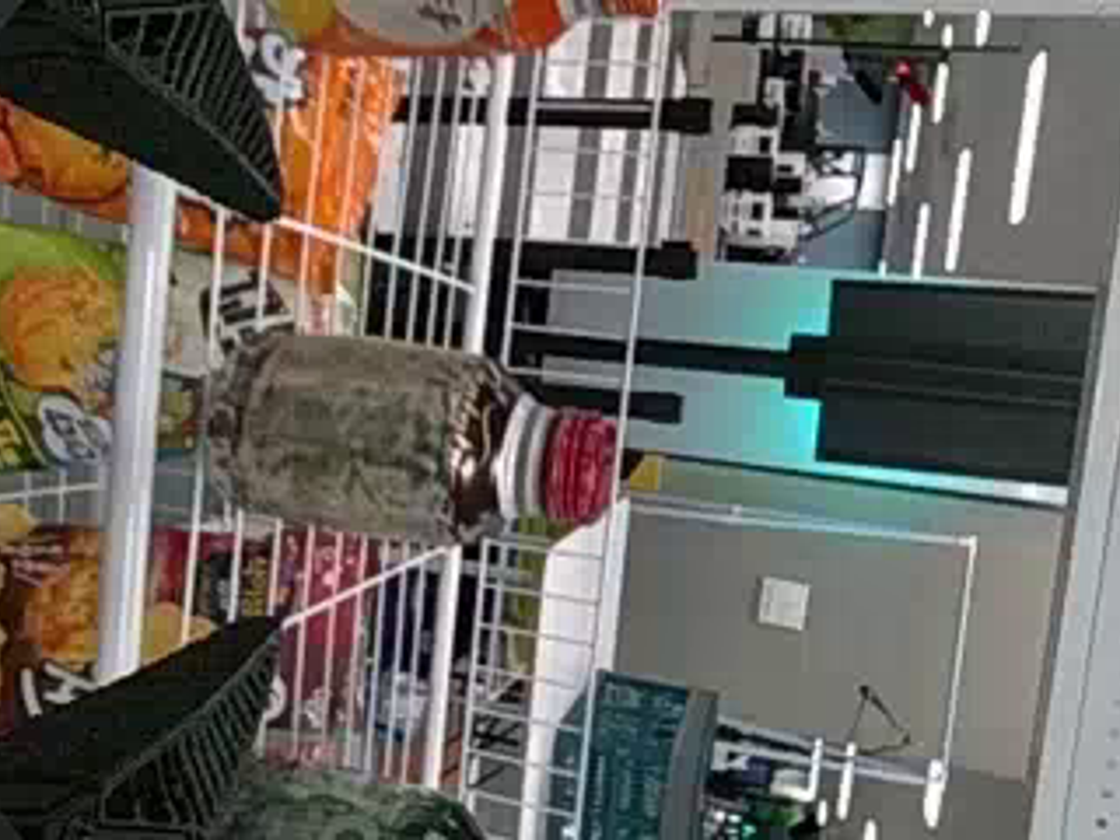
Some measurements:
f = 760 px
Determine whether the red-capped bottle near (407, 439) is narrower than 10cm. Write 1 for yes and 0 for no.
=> 1
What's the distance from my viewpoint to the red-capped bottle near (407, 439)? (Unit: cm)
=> 22.5cm from the camera.
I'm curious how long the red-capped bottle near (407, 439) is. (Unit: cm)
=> 13.1cm or so.
